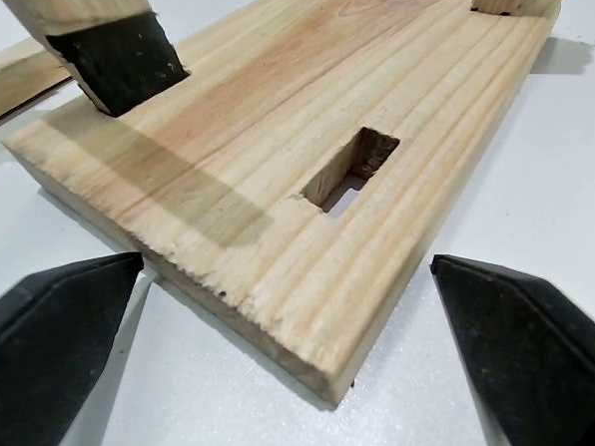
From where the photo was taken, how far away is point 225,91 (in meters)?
0.128

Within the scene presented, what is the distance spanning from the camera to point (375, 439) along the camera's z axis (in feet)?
0.243

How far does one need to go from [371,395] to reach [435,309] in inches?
1.35

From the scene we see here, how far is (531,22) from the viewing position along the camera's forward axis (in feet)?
0.501

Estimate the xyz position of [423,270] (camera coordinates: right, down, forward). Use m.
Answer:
(0.043, 0.016, 0.104)

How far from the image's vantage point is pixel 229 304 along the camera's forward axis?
2.87 inches

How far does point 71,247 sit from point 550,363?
14.3cm

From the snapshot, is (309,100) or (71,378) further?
(309,100)

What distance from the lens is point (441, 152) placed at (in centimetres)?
10.2

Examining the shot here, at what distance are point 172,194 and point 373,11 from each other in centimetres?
14.9

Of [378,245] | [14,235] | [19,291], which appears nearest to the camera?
[19,291]

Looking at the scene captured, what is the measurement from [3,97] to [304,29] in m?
0.165

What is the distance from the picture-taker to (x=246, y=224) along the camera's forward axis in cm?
8.7

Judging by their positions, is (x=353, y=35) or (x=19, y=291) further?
(x=353, y=35)

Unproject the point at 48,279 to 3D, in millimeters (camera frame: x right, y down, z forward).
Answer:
(-53, 12, 63)

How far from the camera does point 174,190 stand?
95 mm

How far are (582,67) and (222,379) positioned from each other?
9.42 inches

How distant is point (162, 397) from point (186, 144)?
0.082 meters

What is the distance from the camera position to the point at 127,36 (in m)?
0.114

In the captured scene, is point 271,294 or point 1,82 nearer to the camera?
point 271,294

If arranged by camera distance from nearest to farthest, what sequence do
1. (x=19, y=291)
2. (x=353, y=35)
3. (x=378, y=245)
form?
(x=19, y=291)
(x=378, y=245)
(x=353, y=35)

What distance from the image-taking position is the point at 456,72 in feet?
0.424

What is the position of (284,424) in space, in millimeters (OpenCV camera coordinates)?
(-4, 53, 76)
